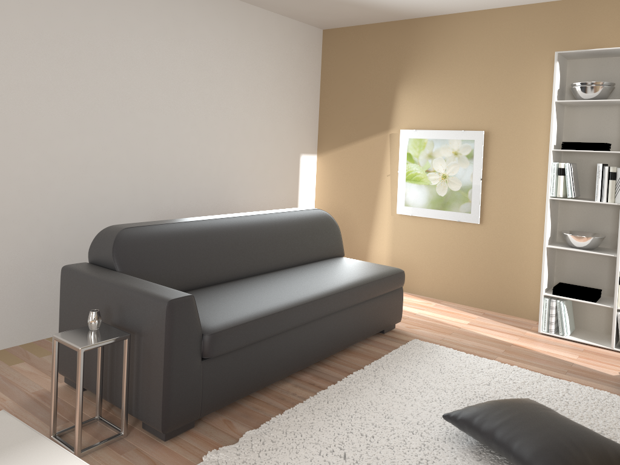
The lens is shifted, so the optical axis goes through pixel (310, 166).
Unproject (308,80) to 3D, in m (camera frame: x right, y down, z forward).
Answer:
(-0.02, -0.91, 5.59)

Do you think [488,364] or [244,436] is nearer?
[244,436]

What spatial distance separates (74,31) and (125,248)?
5.29 feet

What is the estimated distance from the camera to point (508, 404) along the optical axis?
2.42 meters

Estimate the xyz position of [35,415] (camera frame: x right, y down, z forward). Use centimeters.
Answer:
(-131, 119, 254)

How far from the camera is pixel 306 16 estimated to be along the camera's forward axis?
521cm

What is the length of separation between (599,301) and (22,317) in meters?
4.00

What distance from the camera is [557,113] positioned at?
4.09 metres

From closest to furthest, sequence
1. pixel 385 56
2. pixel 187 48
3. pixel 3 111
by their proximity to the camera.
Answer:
pixel 3 111, pixel 187 48, pixel 385 56

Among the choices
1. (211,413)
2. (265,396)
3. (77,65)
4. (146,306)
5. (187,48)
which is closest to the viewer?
(146,306)

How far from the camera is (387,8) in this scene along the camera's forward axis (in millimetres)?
4793

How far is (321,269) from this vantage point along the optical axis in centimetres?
381

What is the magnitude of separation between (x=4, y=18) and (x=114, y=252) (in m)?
1.62

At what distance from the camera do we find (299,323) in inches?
118

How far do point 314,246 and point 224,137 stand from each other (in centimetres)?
132

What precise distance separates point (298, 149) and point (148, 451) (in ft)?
11.7

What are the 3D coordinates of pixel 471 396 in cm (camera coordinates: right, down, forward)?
(88, 124, 289)

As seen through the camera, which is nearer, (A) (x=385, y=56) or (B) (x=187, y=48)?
(B) (x=187, y=48)

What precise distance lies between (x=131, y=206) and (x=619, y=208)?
3.68 meters

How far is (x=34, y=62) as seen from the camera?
11.0 ft

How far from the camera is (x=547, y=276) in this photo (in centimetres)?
414

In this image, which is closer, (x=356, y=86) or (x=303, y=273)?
(x=303, y=273)

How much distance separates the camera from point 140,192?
159 inches
